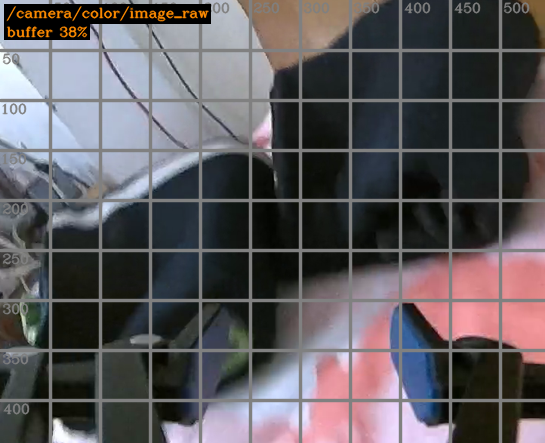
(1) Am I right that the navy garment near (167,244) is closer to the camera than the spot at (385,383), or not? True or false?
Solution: false
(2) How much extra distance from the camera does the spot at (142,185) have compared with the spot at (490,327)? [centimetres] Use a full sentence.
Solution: Depth-wise, the spot at (142,185) exceeds the spot at (490,327) by 17.3 cm.
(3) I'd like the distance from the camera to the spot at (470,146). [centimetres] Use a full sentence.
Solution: The image puts the spot at (470,146) at a depth of 21.2 cm.
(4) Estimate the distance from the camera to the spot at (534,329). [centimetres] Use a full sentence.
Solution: In this image, the depth of the spot at (534,329) is roughly 18.3 cm.
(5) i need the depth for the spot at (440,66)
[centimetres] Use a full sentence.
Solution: The range from the camera to the spot at (440,66) is 23.7 cm.
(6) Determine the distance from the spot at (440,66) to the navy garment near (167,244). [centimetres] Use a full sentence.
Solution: The segment joining the spot at (440,66) and the navy garment near (167,244) has a length of 18.5 cm.
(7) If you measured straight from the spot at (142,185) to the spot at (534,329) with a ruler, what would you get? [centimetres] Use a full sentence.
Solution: The distance of the spot at (142,185) from the spot at (534,329) is about 27.0 cm.
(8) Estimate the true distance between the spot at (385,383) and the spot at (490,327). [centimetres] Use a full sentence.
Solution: Going straight from the spot at (385,383) to the spot at (490,327) covers 4.7 cm.
